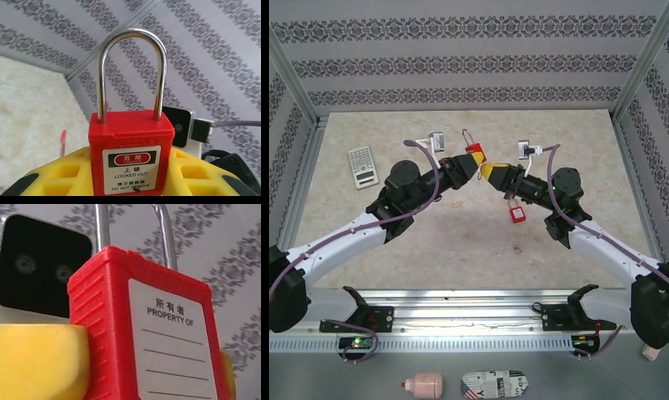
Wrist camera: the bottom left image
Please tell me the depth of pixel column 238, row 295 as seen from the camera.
792 mm from the camera.
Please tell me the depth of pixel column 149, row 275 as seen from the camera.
99 mm from the camera.
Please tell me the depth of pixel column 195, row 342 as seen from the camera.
100 mm from the camera.
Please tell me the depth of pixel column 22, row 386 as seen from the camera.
87 mm from the camera.
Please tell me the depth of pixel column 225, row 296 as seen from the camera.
789 mm from the camera.
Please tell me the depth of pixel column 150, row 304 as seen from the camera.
94 mm from the camera.
